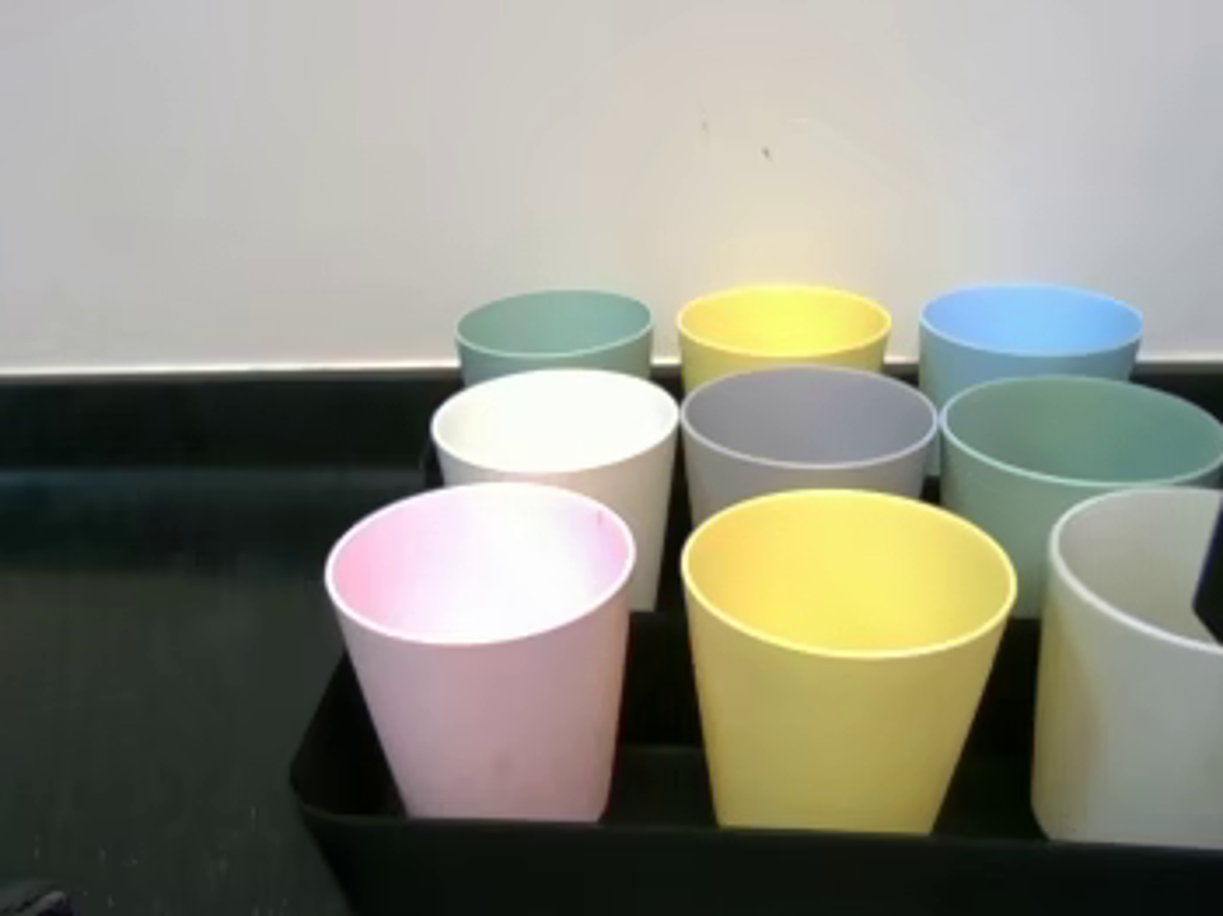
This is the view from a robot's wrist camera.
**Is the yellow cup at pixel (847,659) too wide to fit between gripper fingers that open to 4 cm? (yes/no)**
Yes.

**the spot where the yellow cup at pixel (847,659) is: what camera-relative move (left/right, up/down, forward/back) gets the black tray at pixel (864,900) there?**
1 cm to the left, 6 cm up, 4 cm back.

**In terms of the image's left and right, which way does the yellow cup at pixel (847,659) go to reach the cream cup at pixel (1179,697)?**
Right.

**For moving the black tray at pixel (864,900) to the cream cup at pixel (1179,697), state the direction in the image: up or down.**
Up.

